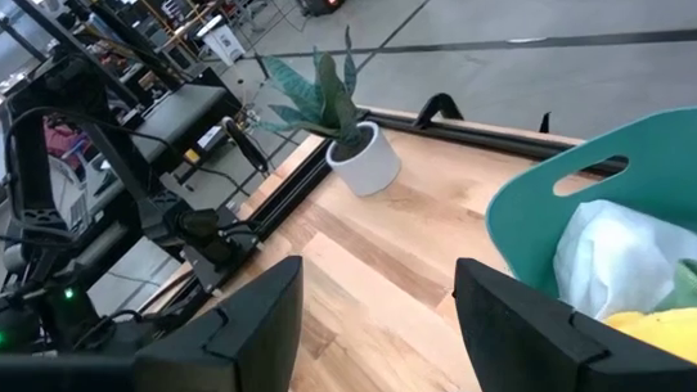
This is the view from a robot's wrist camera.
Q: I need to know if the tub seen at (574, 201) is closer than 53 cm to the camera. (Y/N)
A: Y.
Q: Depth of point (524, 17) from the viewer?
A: Point (524, 17) sits about 261 cm away.
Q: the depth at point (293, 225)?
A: Its depth is about 73 cm.
